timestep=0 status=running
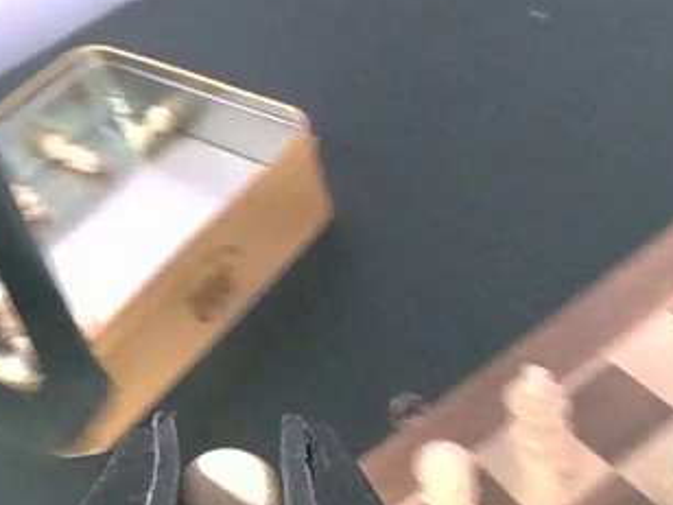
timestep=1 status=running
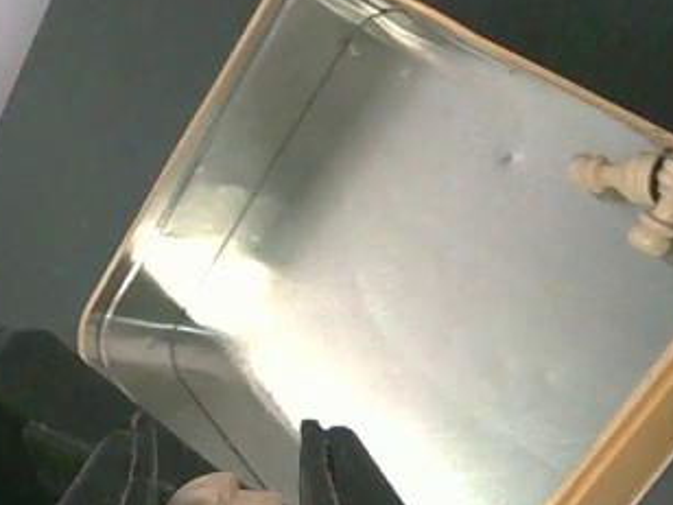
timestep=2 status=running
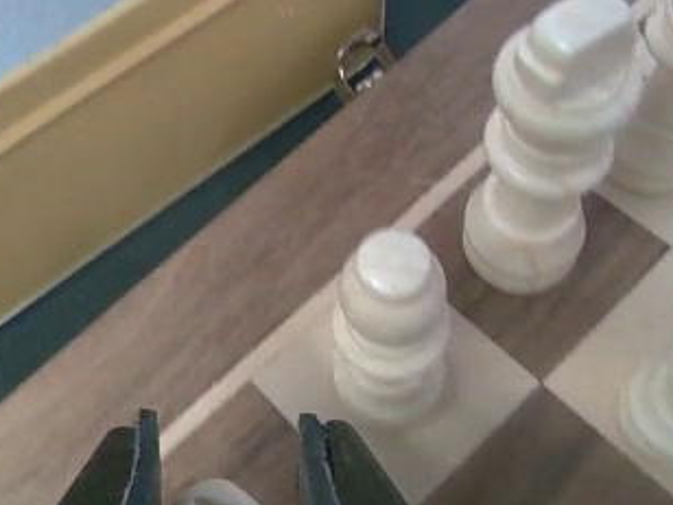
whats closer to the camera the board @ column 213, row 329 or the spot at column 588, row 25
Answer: the spot at column 588, row 25
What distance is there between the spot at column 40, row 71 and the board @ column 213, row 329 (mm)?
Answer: 49 mm
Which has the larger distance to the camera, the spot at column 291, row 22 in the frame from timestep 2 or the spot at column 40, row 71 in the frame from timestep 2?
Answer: the spot at column 291, row 22 in the frame from timestep 2
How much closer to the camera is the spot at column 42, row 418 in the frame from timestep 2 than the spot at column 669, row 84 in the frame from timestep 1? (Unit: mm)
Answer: 146 mm
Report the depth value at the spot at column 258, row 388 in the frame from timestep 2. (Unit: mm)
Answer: 133 mm
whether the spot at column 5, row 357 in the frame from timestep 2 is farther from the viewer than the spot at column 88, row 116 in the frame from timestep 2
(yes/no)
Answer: yes
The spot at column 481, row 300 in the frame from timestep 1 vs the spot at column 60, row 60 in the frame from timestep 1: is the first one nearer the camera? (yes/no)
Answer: yes
